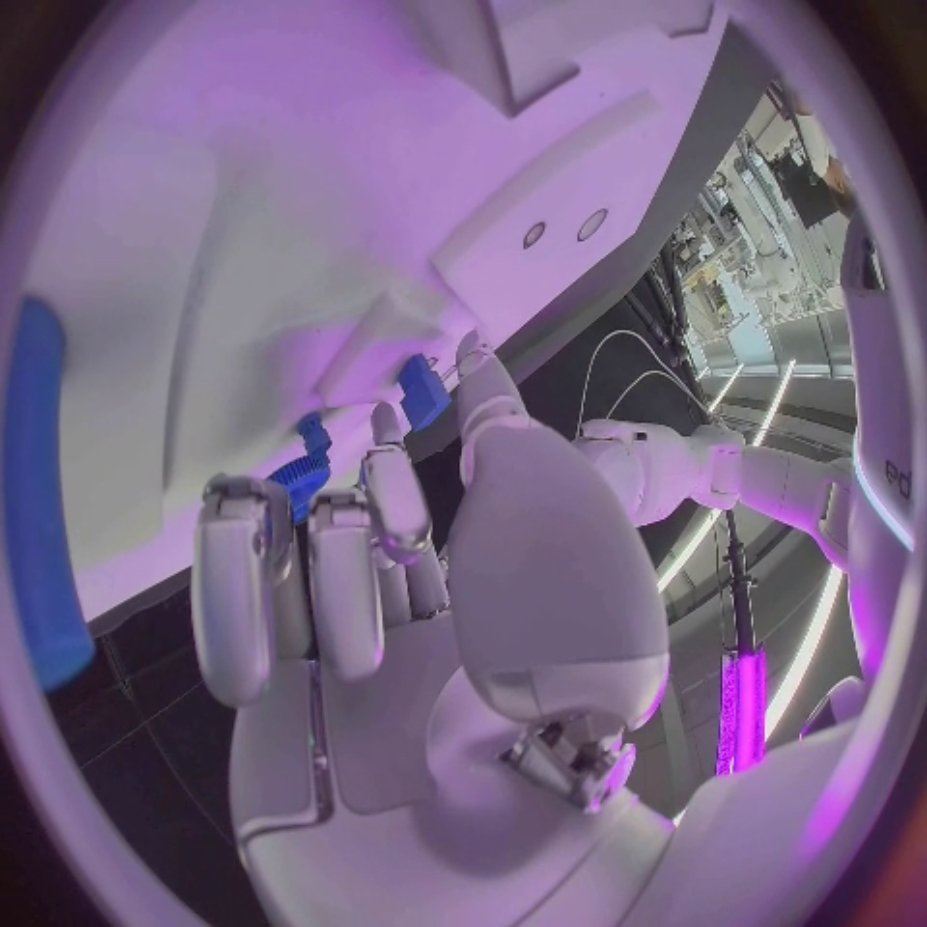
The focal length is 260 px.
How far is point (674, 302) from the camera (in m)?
0.459
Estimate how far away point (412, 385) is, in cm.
12.9
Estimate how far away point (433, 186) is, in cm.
6.0
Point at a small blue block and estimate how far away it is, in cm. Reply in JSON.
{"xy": [425, 396], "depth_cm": 12.6}
